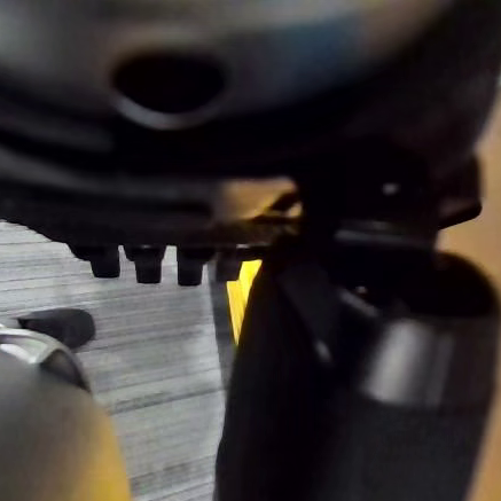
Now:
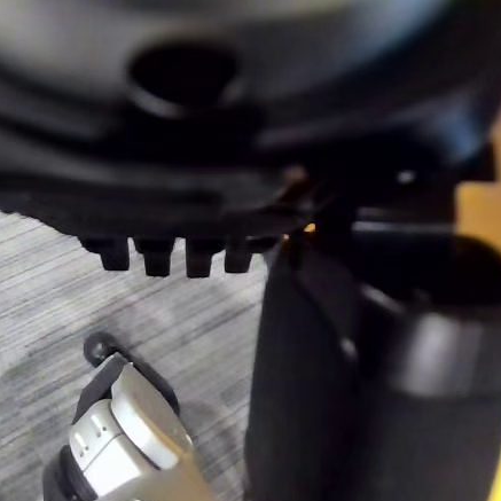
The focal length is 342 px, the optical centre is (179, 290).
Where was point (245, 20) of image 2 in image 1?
moved
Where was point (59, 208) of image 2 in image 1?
on the gripper
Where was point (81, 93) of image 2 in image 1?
moved
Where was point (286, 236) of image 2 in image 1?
on the gripper
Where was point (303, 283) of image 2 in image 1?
on the gripper
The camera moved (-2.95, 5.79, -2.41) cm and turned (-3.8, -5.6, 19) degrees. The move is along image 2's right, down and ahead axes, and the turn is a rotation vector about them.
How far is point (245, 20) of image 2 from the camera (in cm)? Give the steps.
Match in image 1: it moved, so can't triangulate
Depth ~ 4.4 cm
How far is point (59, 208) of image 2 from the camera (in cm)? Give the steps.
Match in image 1: it moves with the camera, so can't triangulate
Depth ~ 6.2 cm
